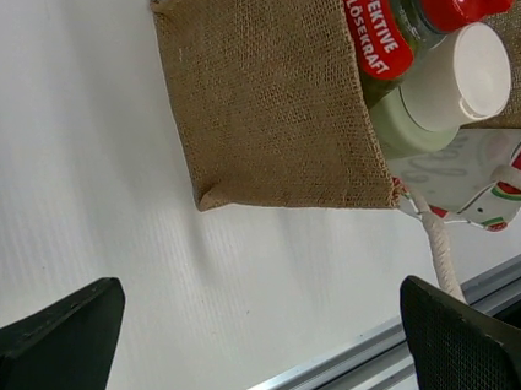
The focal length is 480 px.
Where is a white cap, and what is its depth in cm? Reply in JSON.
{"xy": [459, 86], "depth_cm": 22.4}
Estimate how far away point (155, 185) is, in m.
0.311
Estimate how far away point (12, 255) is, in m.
0.269
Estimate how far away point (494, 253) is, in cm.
50.7
